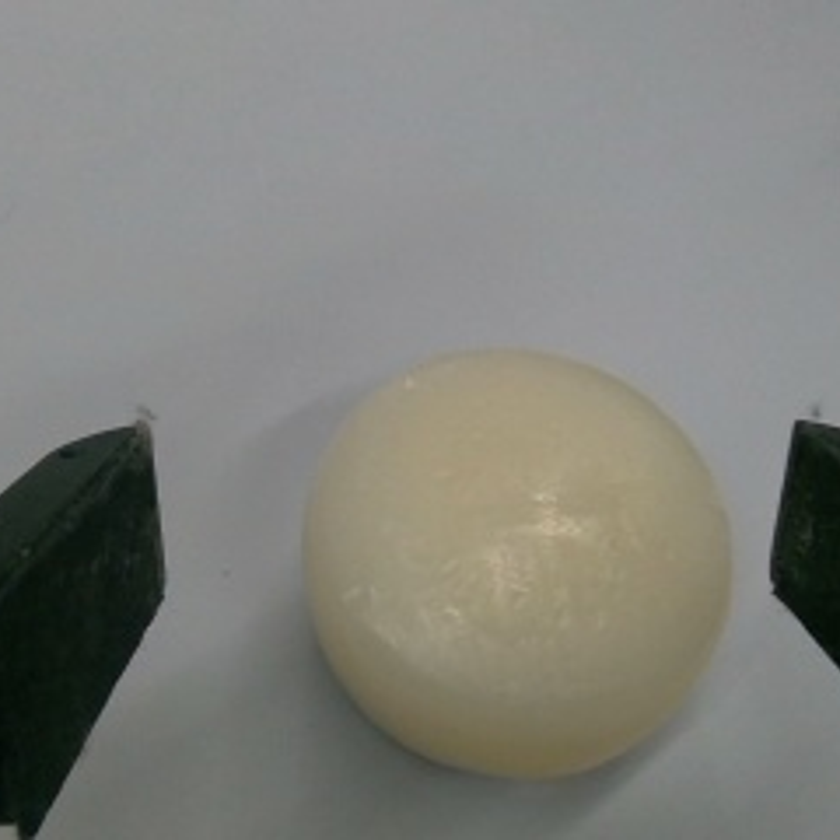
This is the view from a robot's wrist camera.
Operator: In the real world, how wide is the round cream soap bar near (519, 526)?
(A) 0.129 m (B) 0.030 m (C) 0.062 m
Robot: C
Operator: What is the distance between the camera and the round cream soap bar near (519, 526)?
(A) 0.171 m (B) 0.109 m
Robot: B
